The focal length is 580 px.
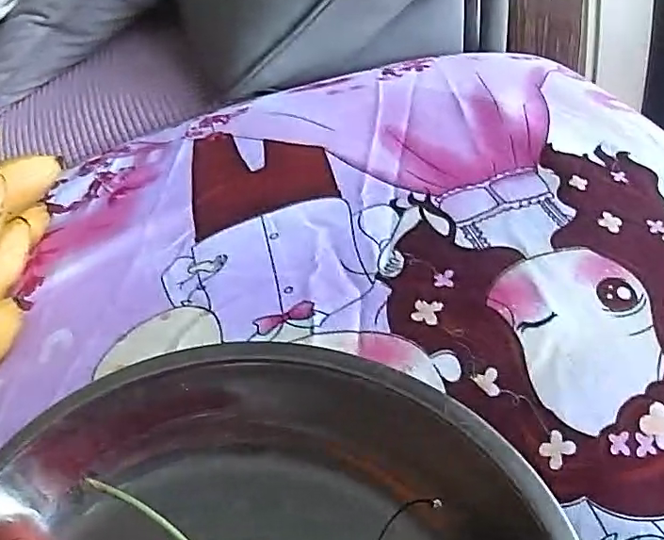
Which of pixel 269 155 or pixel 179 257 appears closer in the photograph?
pixel 179 257

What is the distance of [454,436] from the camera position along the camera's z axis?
6.56 inches

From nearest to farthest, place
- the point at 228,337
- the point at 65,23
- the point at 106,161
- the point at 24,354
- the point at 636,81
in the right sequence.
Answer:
the point at 228,337 → the point at 24,354 → the point at 106,161 → the point at 65,23 → the point at 636,81

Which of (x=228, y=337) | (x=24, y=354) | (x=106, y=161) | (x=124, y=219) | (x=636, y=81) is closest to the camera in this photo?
(x=228, y=337)

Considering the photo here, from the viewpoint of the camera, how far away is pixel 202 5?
0.465 m

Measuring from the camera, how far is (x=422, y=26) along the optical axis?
451 millimetres

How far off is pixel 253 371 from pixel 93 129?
343mm

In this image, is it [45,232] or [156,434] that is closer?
[156,434]

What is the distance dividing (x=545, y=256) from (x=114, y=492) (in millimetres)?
207

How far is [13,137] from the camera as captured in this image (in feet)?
1.531

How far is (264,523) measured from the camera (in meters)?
0.184

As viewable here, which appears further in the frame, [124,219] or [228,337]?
[124,219]

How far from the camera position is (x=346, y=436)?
0.191m

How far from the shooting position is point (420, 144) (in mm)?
333

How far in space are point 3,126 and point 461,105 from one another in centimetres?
40.5

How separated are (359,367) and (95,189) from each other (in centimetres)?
26.4

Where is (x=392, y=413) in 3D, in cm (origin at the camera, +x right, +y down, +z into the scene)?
(2.0, 4.5, 18.0)

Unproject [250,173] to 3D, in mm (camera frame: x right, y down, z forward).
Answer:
(-46, -58, 340)

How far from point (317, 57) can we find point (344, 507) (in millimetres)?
352

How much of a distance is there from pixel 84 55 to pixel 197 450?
1.552 feet

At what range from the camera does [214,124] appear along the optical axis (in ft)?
1.308

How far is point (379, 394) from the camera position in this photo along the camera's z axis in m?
0.182

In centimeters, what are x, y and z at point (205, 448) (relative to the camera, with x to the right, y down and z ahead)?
(-4.7, 6.5, 20.3)
